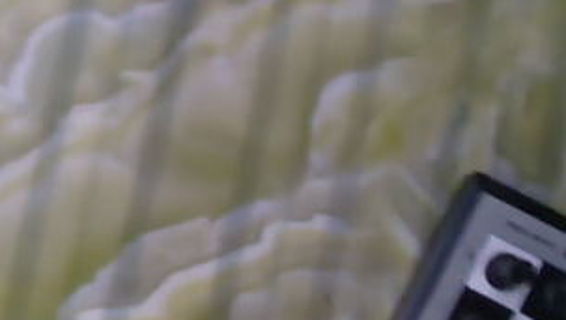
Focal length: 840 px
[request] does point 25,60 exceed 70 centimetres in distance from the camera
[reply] No
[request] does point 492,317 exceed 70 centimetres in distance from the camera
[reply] No
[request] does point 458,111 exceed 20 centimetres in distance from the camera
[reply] Yes
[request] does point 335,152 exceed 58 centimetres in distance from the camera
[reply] No
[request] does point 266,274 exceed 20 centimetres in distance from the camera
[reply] Yes
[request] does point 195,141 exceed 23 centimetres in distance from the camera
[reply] Yes
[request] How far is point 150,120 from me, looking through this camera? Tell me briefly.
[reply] The distance between the lens and point 150,120 is 34.2 centimetres.
